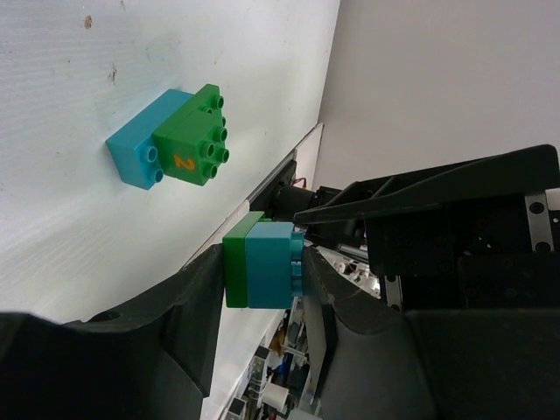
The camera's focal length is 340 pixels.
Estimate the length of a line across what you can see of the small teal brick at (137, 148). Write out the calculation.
True span: about 5.5 cm
Edges: (126, 182), (155, 99)
Span in the image = sqrt((155 - 126)^2 + (182 - 99)^2) = 88 px
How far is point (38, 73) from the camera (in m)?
0.14
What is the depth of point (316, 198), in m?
0.52
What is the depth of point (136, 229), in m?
0.24
